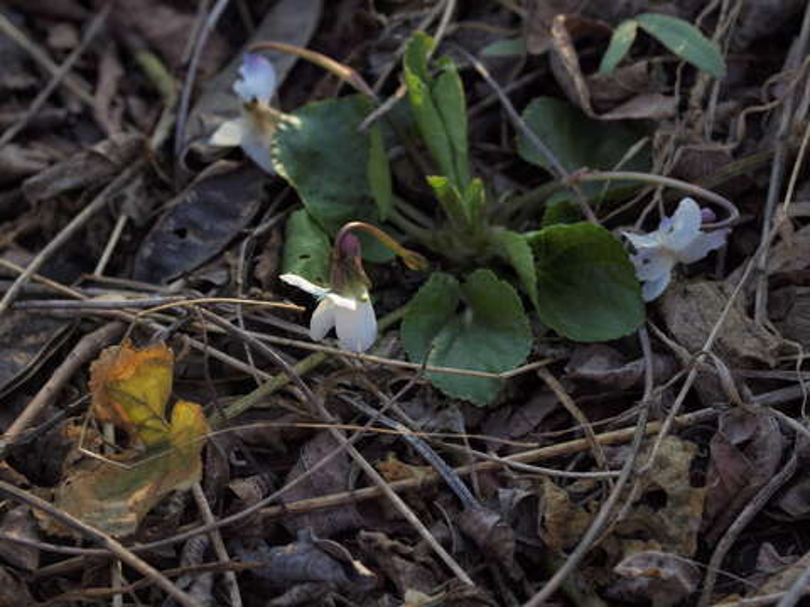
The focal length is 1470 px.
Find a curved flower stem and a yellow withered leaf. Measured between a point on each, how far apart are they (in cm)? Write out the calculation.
Curved flower stem: pixel (665, 184), depth ≈ 30.3 cm
Yellow withered leaf: pixel (135, 476), depth ≈ 27.6 cm
Difference across the image ≈ 11.9 cm
Depth difference = 30.3 - 27.6 = 2.7 cm
Straight-line distance = sqrt(difference across the image^2 + depth difference^2) = sqrt(11.9^2 + 2.7^2) = 12.2 cm
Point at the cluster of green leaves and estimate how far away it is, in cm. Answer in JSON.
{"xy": [466, 226], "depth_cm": 31.8}
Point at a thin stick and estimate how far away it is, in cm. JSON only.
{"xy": [345, 444], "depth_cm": 27.6}
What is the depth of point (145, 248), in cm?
32.8
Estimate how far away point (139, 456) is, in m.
0.280
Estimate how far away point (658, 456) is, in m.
0.276
